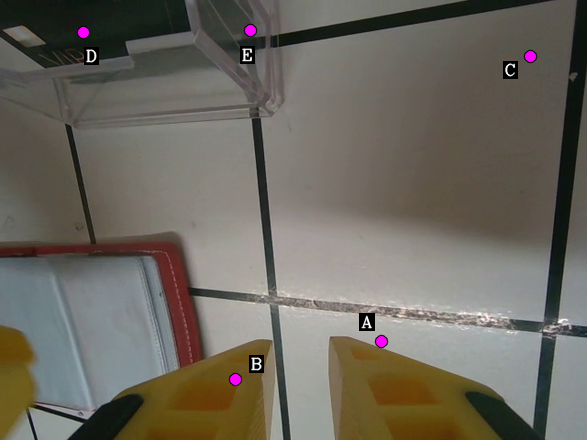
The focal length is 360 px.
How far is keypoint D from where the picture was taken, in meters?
Close to 0.119 m.
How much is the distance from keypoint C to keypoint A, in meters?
Close to 0.107 m.
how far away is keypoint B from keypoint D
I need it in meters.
Roughly 0.121 m in a straight line.
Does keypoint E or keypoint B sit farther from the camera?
Probably keypoint E.
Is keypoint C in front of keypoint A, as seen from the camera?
yes
